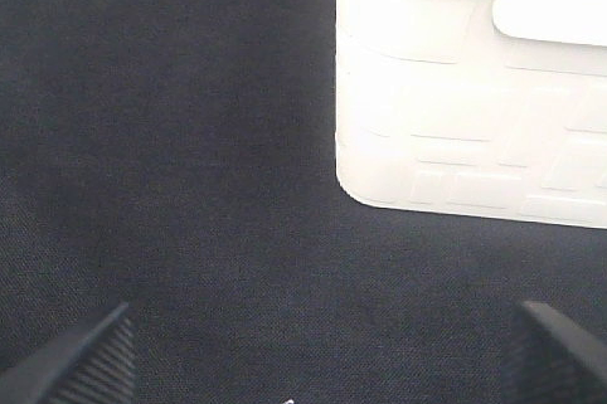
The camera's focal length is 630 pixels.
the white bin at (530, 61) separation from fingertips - 24.6 centimetres.
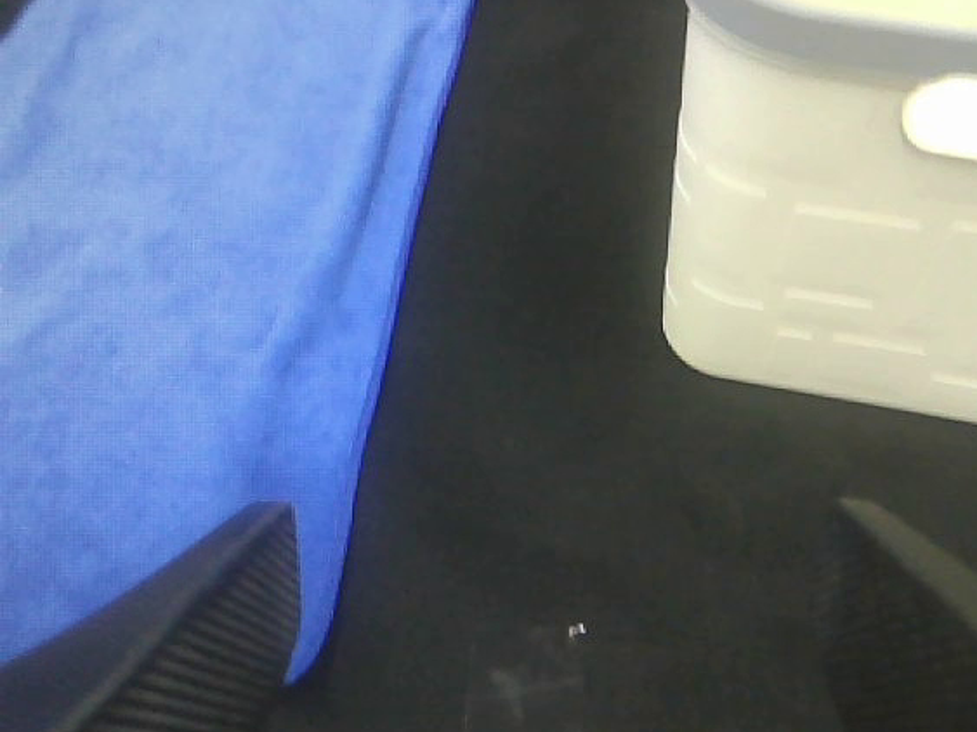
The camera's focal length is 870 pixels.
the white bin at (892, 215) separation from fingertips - 26.2 centimetres.
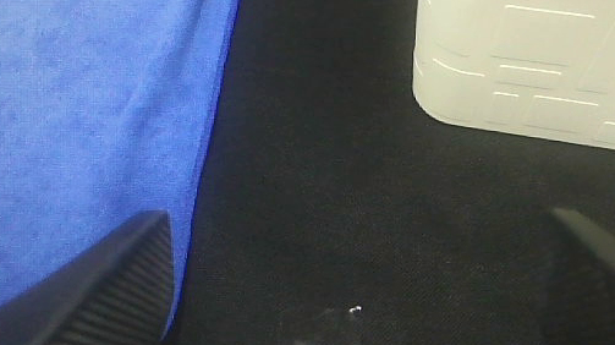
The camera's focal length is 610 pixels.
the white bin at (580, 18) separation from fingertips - 25.9 centimetres.
